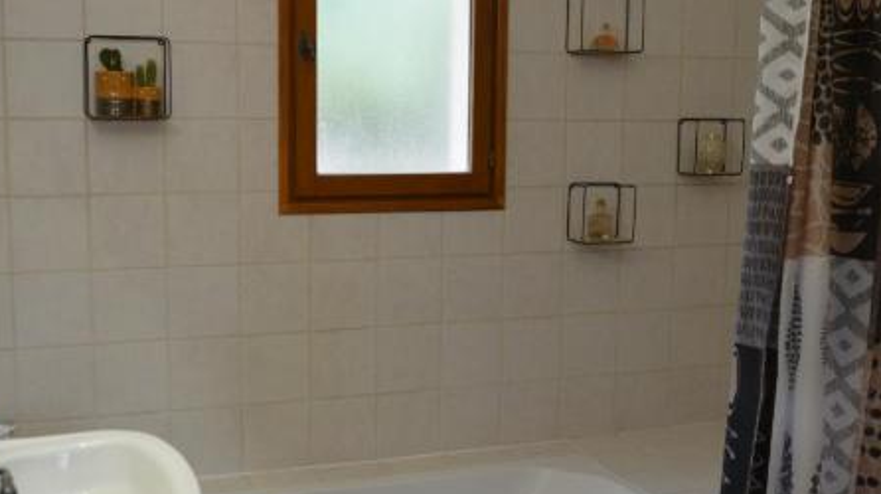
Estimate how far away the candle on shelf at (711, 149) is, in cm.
353.5
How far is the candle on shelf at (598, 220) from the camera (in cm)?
343.8
